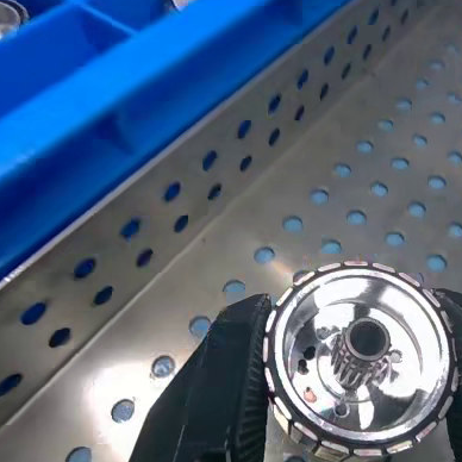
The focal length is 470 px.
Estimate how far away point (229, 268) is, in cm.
16.2
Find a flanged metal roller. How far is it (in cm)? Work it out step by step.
Pixel: (357, 360)
Opposite edges: (348, 262), (371, 457)
Apparent size = sqrt((371 - 348)**2 + (457 - 262)**2) = 196 px
Actual size ~ 3.7 cm
Depth = focal length * actual size / apparent size = 470 * 3.7 / 196 = 8.9 cm
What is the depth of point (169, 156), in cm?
13.3
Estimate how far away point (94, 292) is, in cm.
13.6
